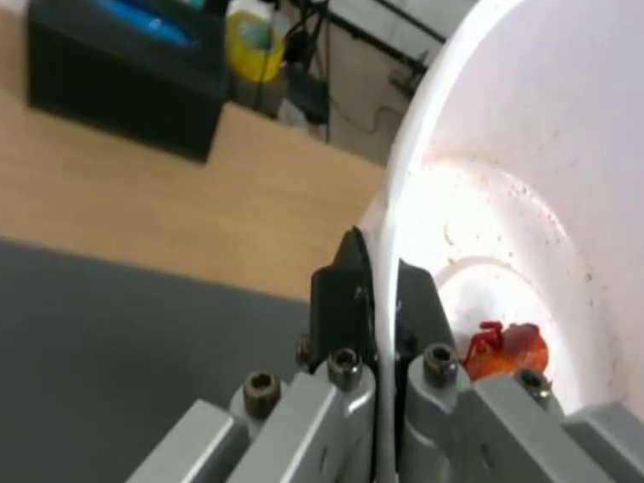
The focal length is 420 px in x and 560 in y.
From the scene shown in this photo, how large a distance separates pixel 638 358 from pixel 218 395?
335 mm

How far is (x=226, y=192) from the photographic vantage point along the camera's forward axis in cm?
53.7

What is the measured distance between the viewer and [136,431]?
13.84 inches

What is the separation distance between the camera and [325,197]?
62.8 cm

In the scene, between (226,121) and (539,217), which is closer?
(539,217)

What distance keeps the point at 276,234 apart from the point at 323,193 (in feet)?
0.386

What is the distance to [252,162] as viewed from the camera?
590 mm

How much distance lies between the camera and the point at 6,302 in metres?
0.354

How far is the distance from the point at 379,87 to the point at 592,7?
2582mm

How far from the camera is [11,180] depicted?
1.345 ft

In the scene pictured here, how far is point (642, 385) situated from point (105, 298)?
42.0 cm

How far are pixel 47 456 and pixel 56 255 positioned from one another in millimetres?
145

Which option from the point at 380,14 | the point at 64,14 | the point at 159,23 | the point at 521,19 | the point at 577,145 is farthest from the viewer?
the point at 380,14

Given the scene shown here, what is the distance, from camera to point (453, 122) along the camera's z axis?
7.43 inches

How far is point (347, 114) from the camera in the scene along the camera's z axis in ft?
7.555

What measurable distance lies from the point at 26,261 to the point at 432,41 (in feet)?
9.662

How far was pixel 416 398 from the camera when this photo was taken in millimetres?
94

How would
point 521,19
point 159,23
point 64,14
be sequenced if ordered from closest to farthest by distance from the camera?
point 521,19, point 64,14, point 159,23

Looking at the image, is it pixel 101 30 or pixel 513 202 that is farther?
pixel 101 30

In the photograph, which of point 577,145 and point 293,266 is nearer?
point 577,145

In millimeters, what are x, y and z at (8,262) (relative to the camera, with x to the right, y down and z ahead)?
(-282, 14, 369)

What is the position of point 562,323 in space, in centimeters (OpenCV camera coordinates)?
(12.8, 3.3, 21.5)

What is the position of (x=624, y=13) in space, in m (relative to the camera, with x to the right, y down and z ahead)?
(0.124, -0.070, 0.168)
